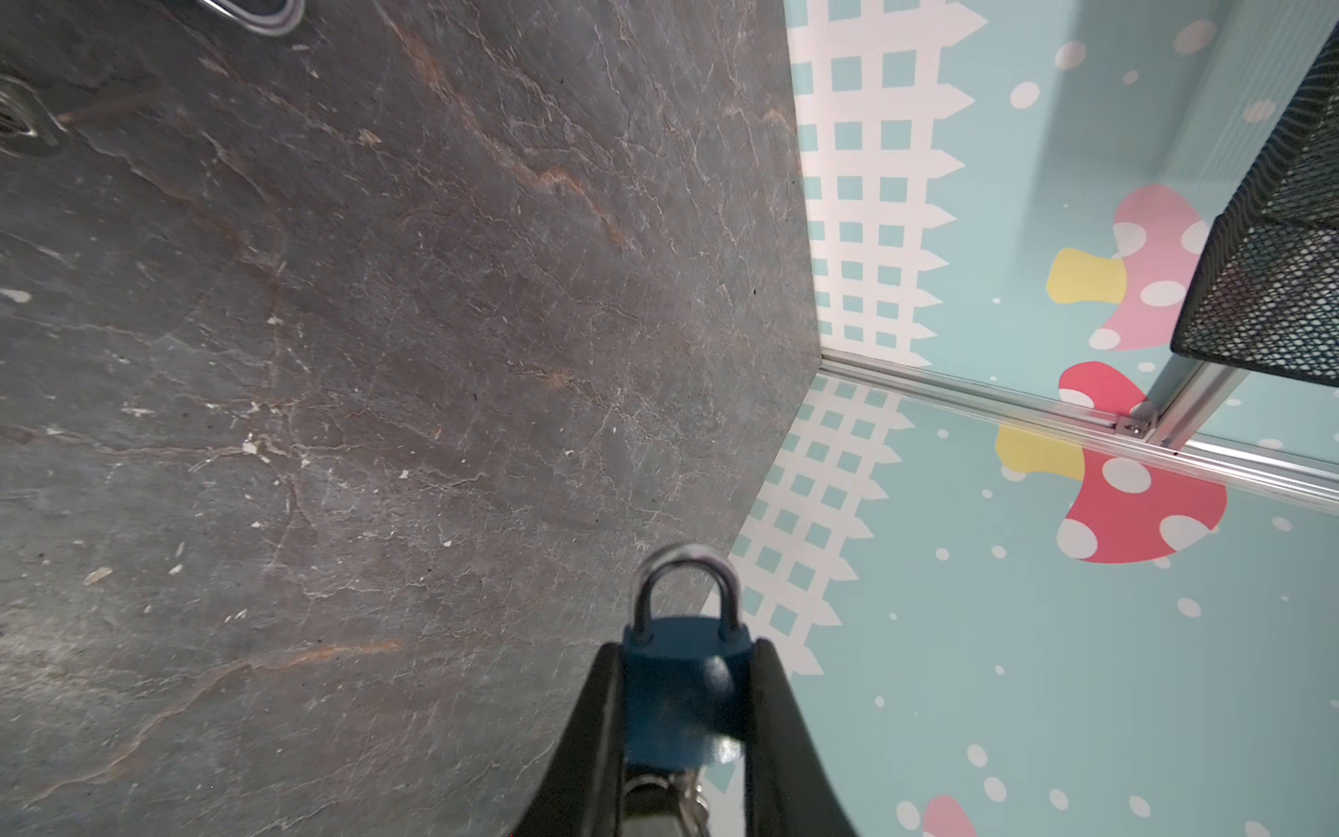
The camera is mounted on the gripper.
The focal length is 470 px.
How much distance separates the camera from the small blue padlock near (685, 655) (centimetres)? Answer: The depth is 8.5 centimetres.
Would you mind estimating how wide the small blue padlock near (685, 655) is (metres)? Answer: I'd estimate 0.024 metres.
